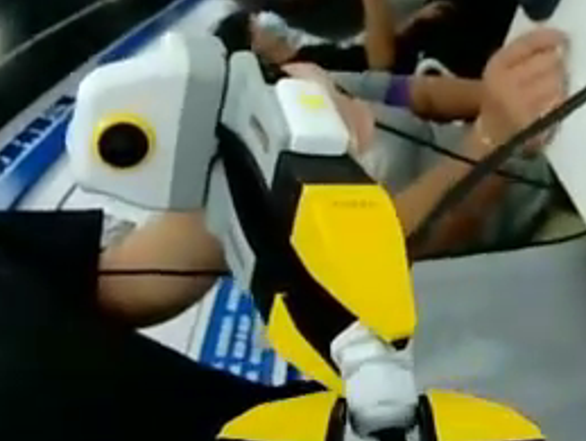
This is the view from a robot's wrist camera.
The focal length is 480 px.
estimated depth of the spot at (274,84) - 0.16m
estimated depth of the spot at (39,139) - 2.04m
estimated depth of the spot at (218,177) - 0.19m
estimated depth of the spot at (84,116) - 0.16m
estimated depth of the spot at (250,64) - 0.17m
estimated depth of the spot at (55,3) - 2.56m
